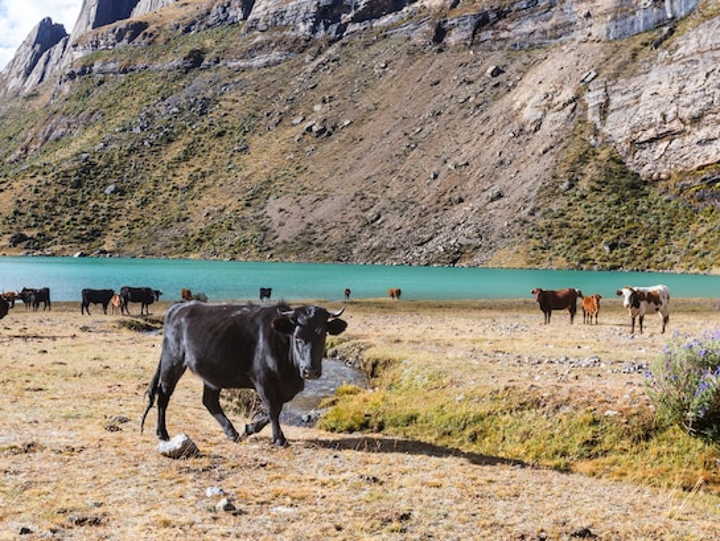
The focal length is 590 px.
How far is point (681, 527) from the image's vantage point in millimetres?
7249

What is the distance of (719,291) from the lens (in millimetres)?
56409

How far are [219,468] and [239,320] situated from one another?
2.82 meters

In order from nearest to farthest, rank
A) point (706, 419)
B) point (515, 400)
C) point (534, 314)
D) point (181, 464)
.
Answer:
point (181, 464), point (706, 419), point (515, 400), point (534, 314)

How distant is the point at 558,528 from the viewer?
6.95 metres

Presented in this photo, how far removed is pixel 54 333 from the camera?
91.4 ft

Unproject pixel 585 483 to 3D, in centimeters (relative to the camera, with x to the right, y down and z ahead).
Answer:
(352, 332, 929)

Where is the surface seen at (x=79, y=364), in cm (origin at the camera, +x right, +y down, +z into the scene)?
(-918, 308, 1907)

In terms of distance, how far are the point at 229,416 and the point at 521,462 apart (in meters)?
7.53

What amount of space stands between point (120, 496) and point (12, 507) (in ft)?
4.03

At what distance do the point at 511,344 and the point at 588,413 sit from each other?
1049 cm

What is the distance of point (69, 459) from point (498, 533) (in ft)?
21.1

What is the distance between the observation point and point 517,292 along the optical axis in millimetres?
57385

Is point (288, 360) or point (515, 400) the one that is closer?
point (288, 360)

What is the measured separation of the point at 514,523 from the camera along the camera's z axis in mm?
7078

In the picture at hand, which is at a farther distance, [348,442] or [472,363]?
[472,363]

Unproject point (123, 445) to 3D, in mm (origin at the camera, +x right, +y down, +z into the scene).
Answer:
(-4031, 2975, 9933)

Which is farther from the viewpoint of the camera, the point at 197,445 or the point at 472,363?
the point at 472,363

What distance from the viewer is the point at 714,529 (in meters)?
7.27

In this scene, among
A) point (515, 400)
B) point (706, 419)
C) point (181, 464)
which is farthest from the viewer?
point (515, 400)

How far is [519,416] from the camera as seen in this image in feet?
40.9

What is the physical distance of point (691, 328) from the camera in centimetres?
2921

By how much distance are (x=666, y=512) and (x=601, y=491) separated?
1.11m
